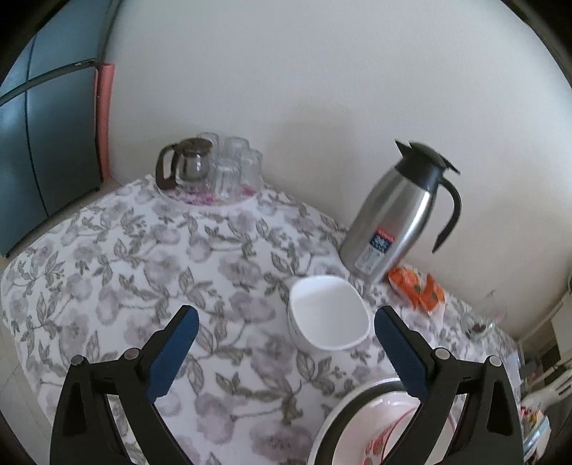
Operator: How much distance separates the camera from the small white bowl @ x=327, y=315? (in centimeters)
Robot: 33.0 cm
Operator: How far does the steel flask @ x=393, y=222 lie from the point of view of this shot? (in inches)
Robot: 13.1 in
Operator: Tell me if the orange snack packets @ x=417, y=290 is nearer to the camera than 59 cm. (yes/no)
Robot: yes
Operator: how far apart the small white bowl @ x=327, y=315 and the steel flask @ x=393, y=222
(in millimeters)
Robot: 187 mm
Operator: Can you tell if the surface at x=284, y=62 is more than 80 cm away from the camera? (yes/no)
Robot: no
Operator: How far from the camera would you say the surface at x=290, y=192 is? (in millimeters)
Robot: 582 mm
